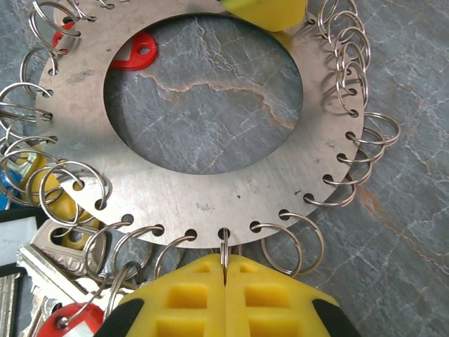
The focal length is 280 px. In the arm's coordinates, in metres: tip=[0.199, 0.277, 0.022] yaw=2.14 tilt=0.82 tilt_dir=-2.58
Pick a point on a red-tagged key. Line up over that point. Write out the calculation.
Red-tagged key: at (86, 324)
Going straight down, the gripper lands at: (228, 269)
Offset right in the image: about -0.044 m
Offset up in the image: about -0.017 m
Image right, in the arm's axes = (cos(yaw), sin(yaw)) = (cos(2.14), sin(2.14)) = (-0.539, 0.842)
Image up, in the arm's axes = (-sin(yaw), cos(yaw)) = (-0.842, -0.539)
Move = offset right * image right + offset up * image up = -0.044 * (-0.539, 0.842) + (-0.017) * (-0.842, -0.539) = (0.038, -0.028) m
New position = tip + move = (0.199, 0.277) + (0.038, -0.028) = (0.237, 0.249) m
Distance to move = sqrt(0.038^2 + (-0.028)^2) = 0.047 m
Lined up before the move (within 0.02 m)? 0.047 >= 0.02, so no
